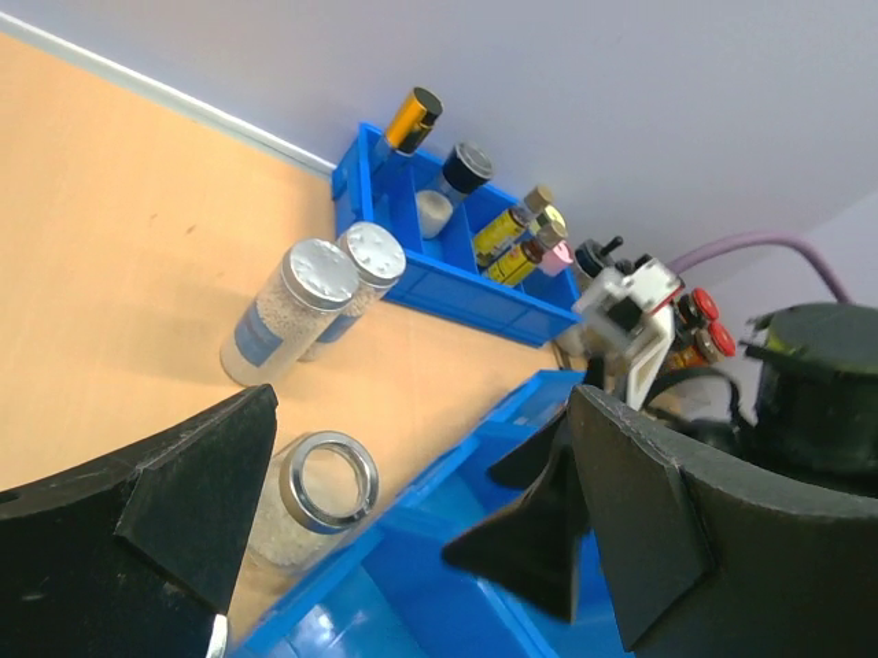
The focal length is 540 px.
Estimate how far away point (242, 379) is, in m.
0.464
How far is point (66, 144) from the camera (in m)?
0.486
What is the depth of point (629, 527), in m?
0.106
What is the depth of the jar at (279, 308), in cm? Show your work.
Physical span ≈ 5.6 cm
Endpoints: (257, 293), (318, 335)
Span in pixels = √((318 − 257)² + (335 − 293)²) = 74 px
Distance = focal length × physical span / span in pixels = 540 × 5.6 / 74 = 40.9 cm
